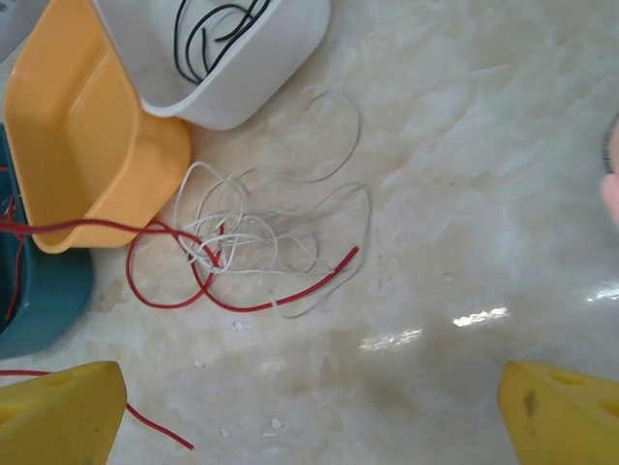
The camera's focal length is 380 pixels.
From the camera's viewpoint, the farther of the spot at pixel (398, 37) and the spot at pixel (17, 200) is the spot at pixel (17, 200).
The spot at pixel (96, 180) has a depth from the camera of 0.397m.
The spot at pixel (193, 435) is at a depth of 0.291m.
In this image, the depth of the spot at pixel (117, 18) is roughly 0.337m.
Between the spot at pixel (18, 314) and the spot at pixel (47, 14), the object deeper in the scene is the spot at pixel (47, 14).
The distance separating the spot at pixel (18, 314) and the spot at pixel (117, 18) is roughly 0.271m.
